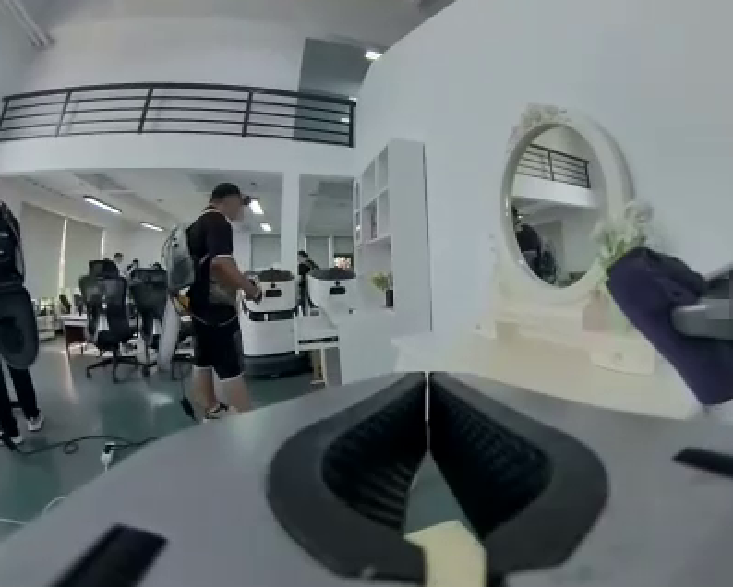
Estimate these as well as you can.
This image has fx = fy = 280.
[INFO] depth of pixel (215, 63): 10 ft
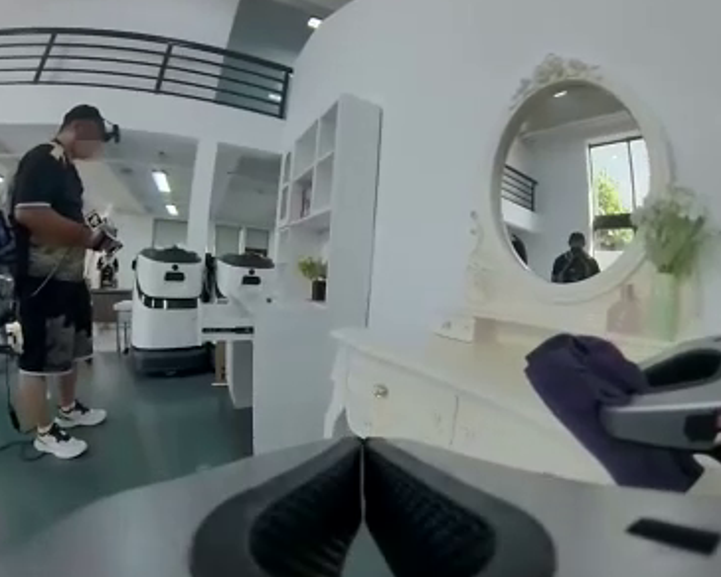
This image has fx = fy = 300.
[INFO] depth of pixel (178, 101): 9 ft
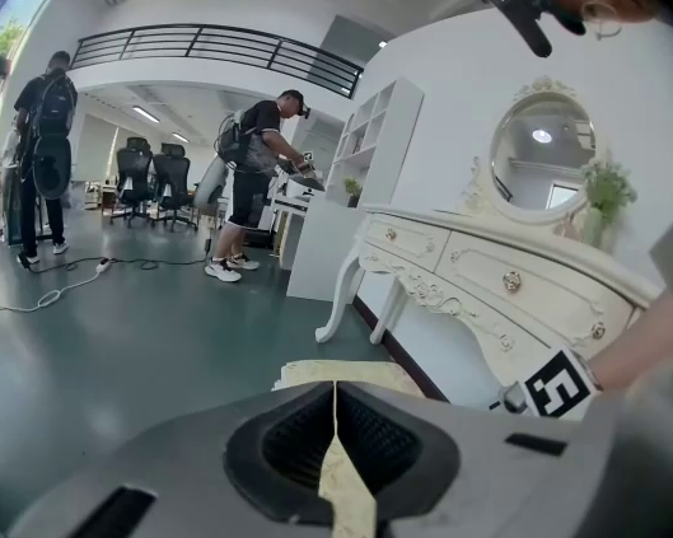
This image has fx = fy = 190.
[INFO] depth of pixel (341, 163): 6 ft
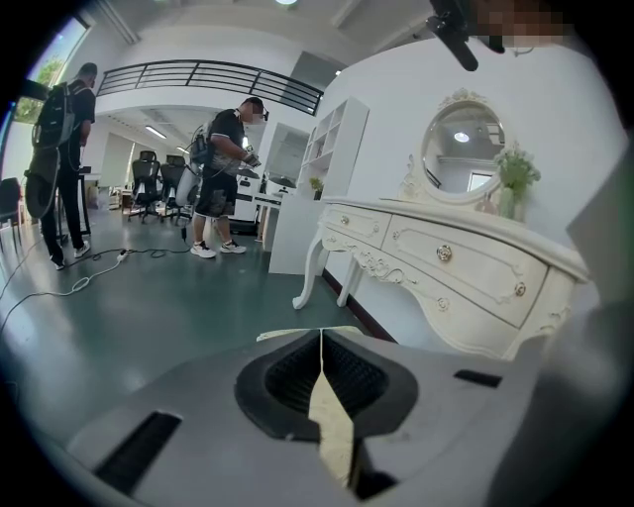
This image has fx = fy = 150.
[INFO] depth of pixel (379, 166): 3 ft
